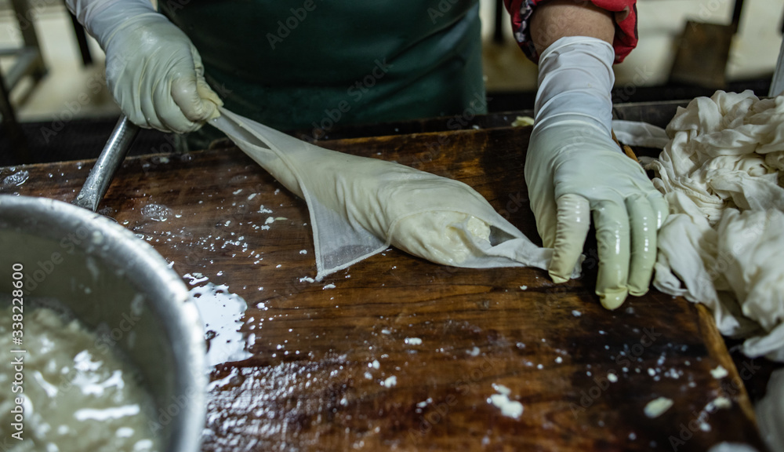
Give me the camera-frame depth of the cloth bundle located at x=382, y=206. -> 0.519 m
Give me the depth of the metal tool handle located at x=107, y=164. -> 0.561 m
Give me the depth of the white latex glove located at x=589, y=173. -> 0.483 m
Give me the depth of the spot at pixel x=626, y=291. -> 0.454 m
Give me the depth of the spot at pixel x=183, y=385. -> 0.328 m
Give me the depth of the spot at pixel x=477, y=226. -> 0.508 m
